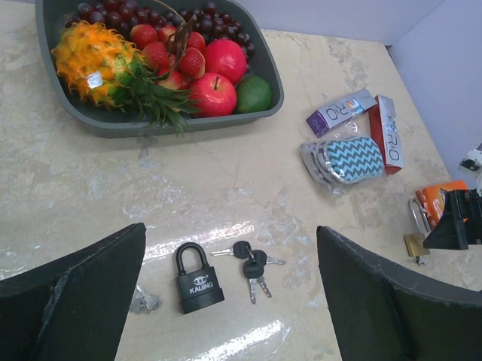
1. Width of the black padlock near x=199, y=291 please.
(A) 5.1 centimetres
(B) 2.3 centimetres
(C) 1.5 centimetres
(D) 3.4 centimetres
A
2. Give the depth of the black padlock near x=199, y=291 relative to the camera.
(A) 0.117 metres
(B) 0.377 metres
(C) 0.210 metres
B
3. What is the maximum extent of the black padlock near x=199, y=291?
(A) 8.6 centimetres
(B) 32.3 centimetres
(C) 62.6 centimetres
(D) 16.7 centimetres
A
